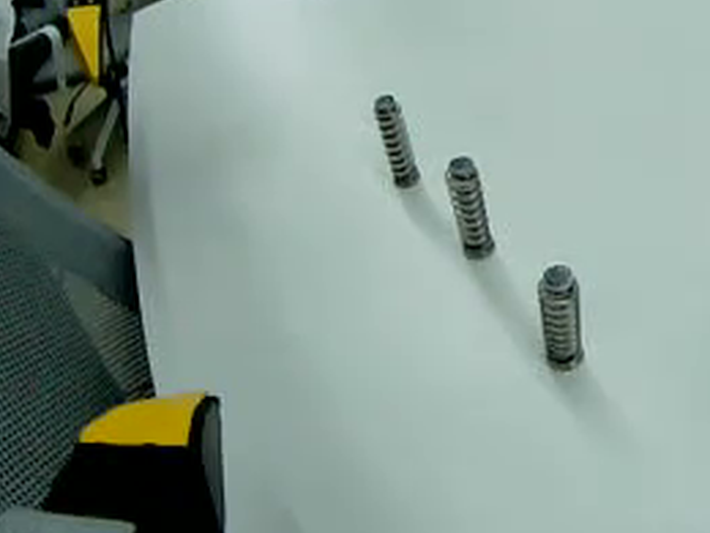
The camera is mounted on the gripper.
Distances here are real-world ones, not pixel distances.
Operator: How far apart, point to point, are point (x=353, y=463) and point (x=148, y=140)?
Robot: ~35.7 cm.
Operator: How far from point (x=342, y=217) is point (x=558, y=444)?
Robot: ~18.8 cm.
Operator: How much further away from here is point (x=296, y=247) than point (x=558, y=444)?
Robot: ~12.4 cm.
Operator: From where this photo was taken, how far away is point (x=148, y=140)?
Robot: ~48.7 cm.
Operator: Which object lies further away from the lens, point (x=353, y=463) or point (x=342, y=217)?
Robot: Point (x=342, y=217).
